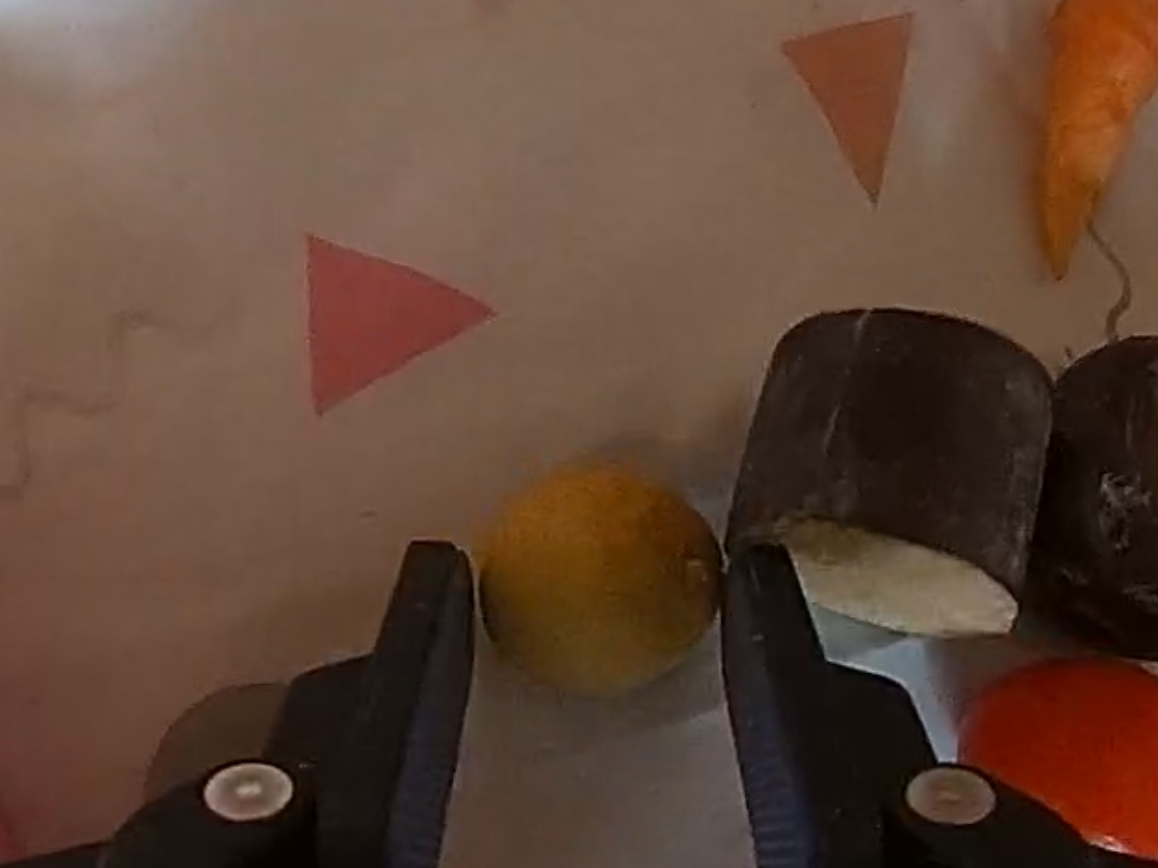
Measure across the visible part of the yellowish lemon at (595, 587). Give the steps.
Physical span ≈ 2.8 cm
Edge pixels: (595, 457), (595, 697)
Span in pixels = 697 − 457 = 240 px
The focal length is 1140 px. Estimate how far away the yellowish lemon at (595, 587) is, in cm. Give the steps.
Depth = focal length × physical span ÷ span in pixels = 1140 × 2.8 ÷ 240 = 13.3 cm
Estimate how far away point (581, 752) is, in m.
0.124
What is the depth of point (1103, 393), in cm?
12.9
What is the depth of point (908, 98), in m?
0.172
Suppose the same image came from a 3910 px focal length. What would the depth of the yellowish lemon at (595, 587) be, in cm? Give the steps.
Depth = focal length × physical span ÷ span in pixels = 3910 × 2.8 ÷ 240 = 45.6 cm
